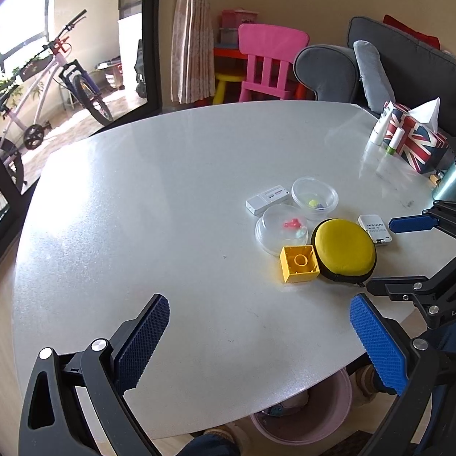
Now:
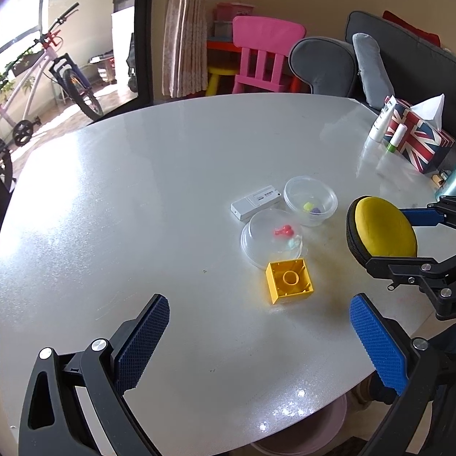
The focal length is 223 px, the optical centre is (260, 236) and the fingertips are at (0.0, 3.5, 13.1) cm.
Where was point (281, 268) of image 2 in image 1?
[292, 252]
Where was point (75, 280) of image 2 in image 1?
[86, 281]
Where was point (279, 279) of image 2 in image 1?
[291, 261]
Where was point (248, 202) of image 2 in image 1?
[260, 199]
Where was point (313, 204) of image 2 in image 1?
[317, 201]
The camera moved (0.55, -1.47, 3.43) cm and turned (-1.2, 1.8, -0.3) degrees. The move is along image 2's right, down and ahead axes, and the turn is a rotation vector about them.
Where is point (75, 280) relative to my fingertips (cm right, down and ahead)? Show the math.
Match in image 1: (86, 281)
Lens distortion: too large to triangulate
Depth ≈ 16.1 cm
Right of the camera ≈ -18.2 cm
Down from the camera ≈ 4.4 cm
From the fingertips = (right, down, depth) - fingertips = (-18.2, 4.4, 16.1) - (0.0, 3.5, 13.1) = (-18.2, 0.9, 3.0) cm
Is that point where the fingertips would close? no
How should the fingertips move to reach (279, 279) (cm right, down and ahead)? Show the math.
Match in image 1: (291, 261)
Lens distortion: small
With the camera's turn undone = (291, 261) rotated by (1.2, -1.8, 0.3) degrees = (284, 256)
Shift in y = 256 - 279 = -23 px
Pixels from centre = 256 - 236 = 20 px
Depth = (focal length · move down - pixels from centre · move ahead) / shift = (223 · (-1.47) - 20 · 3.43) / (-23) = (-327.81 - 68.6) / (-23) = -396.41 / (-23) = 17.2 cm
Right of the camera = (x - centre x) · depth / focal length = (279 - 260) · 17.2 / 223 = 1.5 cm
Down from the camera = (y - centre y) · depth / focal length = (279 - 236) · 17.2 / 223 = 3.3 cm
From the fingertips = (right, down, depth) - fingertips = (1.5, 3.3, 17.2) - (0.0, 3.5, 13.1) = (1.5, -0.2, 4.1) cm
Is that point where the fingertips would close? no
